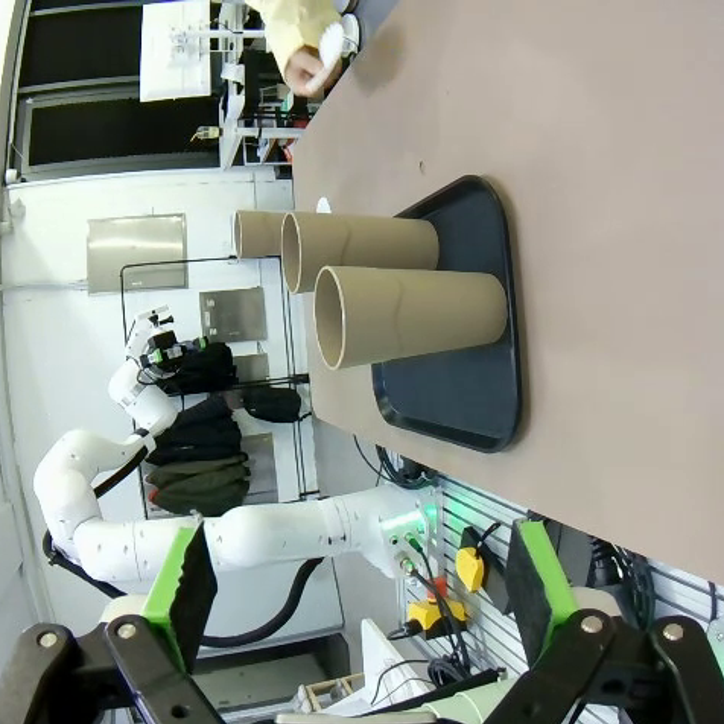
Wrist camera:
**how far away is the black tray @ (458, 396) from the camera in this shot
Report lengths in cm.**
58.4 cm

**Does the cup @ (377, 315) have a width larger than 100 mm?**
no

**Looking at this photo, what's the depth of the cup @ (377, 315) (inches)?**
16.8 in

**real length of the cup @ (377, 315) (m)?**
0.171 m

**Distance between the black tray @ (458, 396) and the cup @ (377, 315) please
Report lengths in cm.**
19.5 cm

